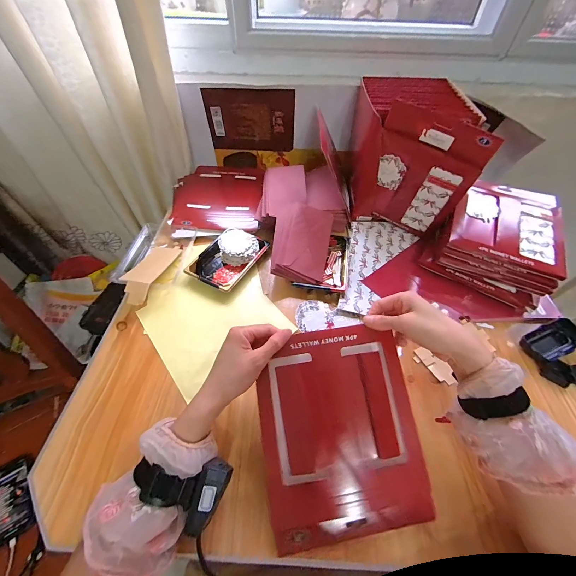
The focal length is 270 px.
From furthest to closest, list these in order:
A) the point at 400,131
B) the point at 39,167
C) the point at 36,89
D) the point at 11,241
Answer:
the point at 11,241 > the point at 39,167 > the point at 36,89 > the point at 400,131

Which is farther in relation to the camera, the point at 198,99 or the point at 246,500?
the point at 198,99

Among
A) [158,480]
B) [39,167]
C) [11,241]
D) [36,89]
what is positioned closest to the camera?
[158,480]

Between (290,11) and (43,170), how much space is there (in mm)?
939

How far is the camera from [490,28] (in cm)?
62.6

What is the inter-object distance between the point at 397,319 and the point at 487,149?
35.7 cm

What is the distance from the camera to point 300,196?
2.112 feet

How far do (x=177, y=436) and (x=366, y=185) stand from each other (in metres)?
0.591

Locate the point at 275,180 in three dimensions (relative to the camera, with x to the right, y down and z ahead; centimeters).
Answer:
(-3.0, -26.1, 66.4)

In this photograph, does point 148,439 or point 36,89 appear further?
point 36,89

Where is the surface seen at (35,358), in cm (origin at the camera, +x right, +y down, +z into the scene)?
(-60.8, 17.0, 65.8)

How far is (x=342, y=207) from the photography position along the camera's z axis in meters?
0.614

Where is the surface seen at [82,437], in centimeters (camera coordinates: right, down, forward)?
(-29.2, 21.3, 38.9)

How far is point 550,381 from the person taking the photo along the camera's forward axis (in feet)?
1.443

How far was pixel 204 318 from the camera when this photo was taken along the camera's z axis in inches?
20.02

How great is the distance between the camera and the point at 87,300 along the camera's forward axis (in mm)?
1078

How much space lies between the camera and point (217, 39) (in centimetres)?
66.1

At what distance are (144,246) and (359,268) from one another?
47.3 cm

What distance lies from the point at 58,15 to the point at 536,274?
1.042 m

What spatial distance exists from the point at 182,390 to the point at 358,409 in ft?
0.872

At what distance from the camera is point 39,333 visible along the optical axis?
621 mm

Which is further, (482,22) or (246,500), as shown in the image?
(482,22)

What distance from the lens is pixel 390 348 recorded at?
370mm
